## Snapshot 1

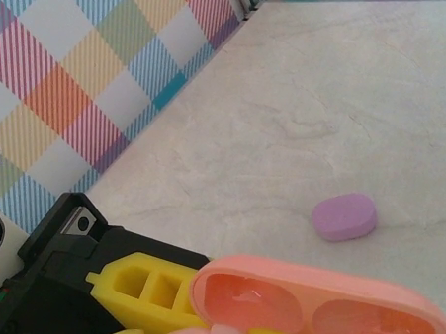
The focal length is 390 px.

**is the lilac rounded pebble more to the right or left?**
right

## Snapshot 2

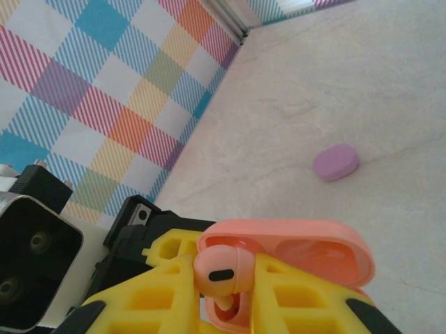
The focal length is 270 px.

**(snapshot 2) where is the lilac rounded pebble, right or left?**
right

